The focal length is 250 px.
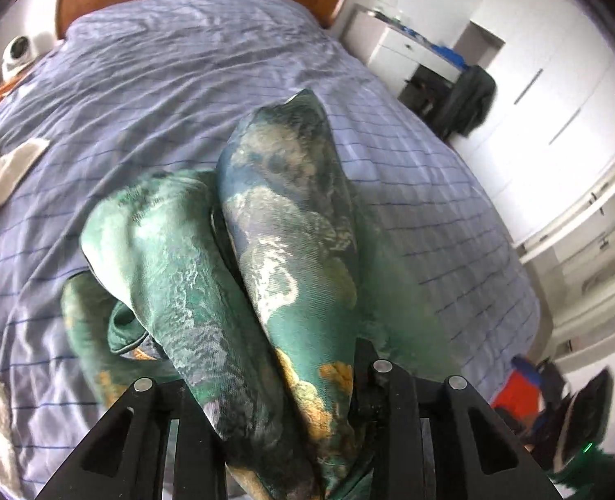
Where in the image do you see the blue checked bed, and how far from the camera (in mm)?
(156,89), 369 mm

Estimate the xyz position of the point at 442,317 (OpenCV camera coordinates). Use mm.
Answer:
(184, 90, 301)

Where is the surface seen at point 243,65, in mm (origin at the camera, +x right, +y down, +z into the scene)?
(-163, -492, 530)

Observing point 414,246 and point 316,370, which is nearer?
point 316,370

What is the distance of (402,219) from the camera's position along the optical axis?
380mm

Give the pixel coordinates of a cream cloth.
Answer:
(1, 175)

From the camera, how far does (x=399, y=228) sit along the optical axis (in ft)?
1.202

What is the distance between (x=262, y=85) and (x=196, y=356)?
600mm

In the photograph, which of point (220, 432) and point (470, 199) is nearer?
point (220, 432)

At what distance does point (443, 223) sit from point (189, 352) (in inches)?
18.56

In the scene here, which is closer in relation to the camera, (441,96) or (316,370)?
(316,370)

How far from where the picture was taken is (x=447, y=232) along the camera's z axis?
410 millimetres

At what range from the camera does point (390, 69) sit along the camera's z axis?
130.1cm

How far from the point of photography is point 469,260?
0.405 metres

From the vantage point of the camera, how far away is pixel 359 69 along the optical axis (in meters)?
0.834

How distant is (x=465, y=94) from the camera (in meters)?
1.334

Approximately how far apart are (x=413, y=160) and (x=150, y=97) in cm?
56.9

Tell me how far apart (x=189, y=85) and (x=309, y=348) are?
0.560 m

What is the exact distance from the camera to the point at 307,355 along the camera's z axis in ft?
0.222
